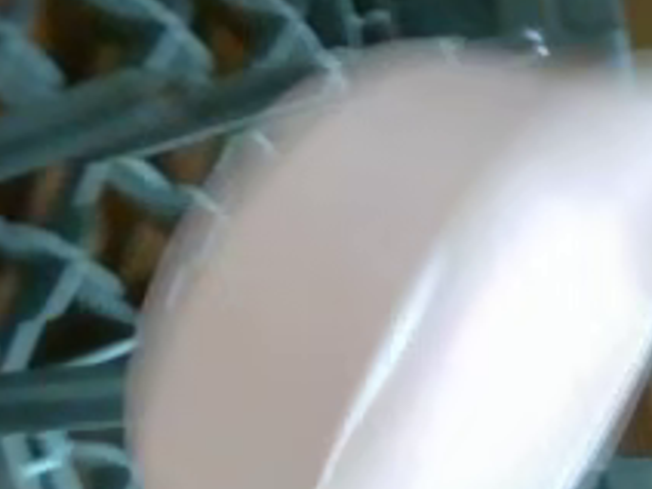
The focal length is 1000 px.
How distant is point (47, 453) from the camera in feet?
0.81

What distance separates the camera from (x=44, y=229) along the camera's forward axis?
25.4 cm

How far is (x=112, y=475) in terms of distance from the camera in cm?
25.9

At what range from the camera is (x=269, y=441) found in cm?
12.1

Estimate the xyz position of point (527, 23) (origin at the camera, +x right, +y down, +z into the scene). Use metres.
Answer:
(0.075, -0.081, 0.364)

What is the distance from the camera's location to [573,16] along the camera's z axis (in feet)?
1.16

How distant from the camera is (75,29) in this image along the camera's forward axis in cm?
27.6

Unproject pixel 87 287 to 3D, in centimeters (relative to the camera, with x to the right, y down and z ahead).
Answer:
(-6.0, 1.1, 26.2)

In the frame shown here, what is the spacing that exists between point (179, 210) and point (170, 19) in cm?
5.6

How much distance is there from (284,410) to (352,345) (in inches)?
0.45

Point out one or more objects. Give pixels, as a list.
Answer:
- bowl (413, 401)

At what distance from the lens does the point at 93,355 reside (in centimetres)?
26.1

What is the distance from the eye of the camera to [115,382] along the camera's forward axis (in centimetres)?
21.9
